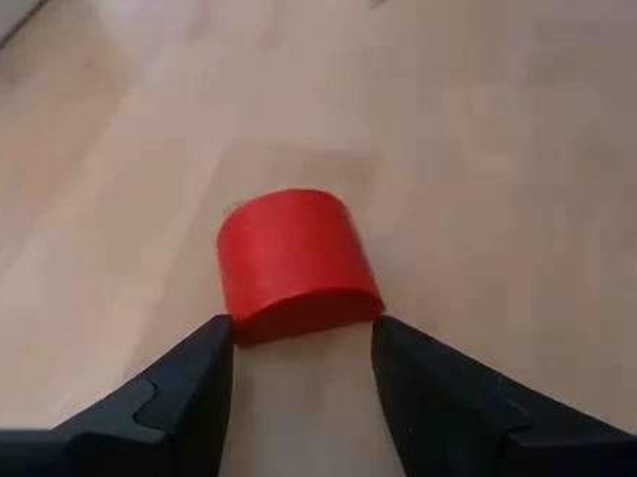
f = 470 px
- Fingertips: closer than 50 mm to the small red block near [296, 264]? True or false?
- true
